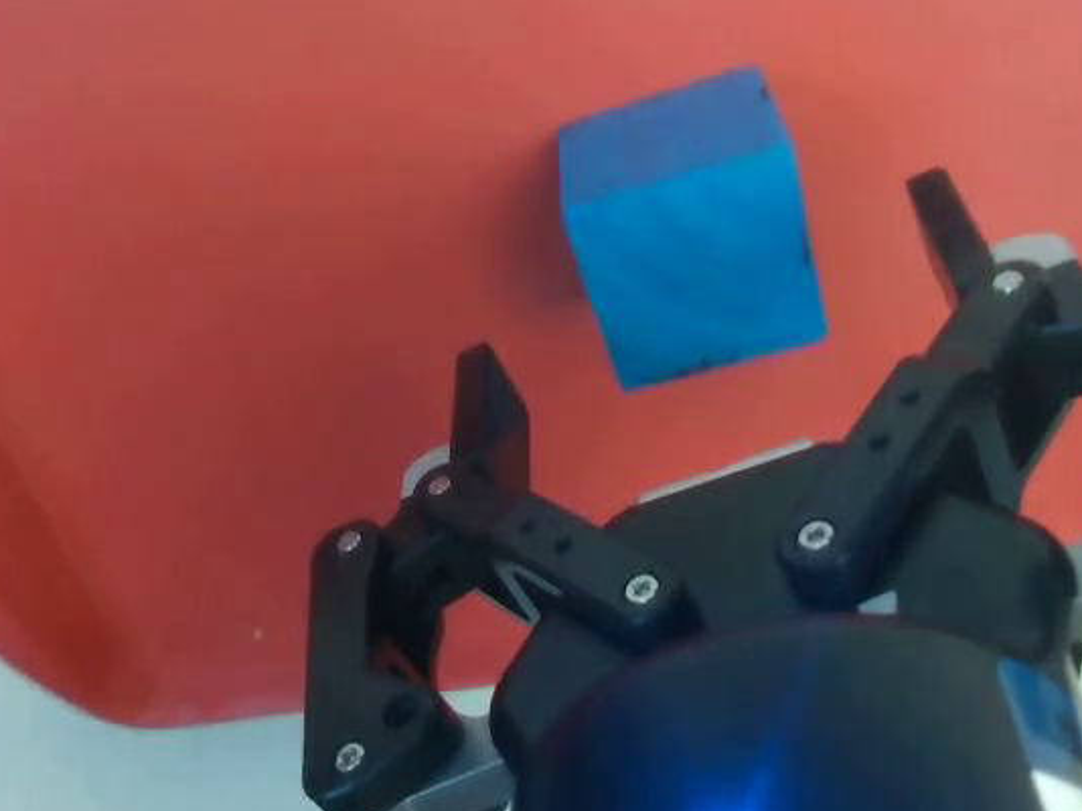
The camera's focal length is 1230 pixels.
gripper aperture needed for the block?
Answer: ~0.05 m
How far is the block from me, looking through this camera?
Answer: ~0.25 m
